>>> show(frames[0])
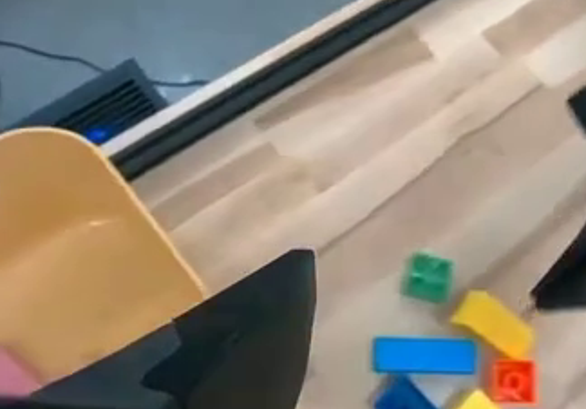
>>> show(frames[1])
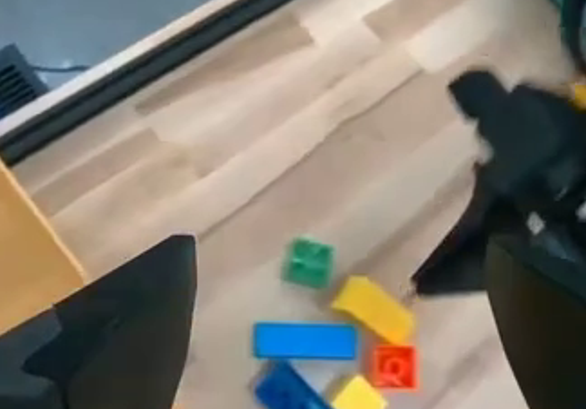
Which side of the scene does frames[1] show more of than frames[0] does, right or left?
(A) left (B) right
(B) right
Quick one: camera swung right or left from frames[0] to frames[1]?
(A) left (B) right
(B) right
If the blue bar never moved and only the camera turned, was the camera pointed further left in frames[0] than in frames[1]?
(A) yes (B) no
(A) yes
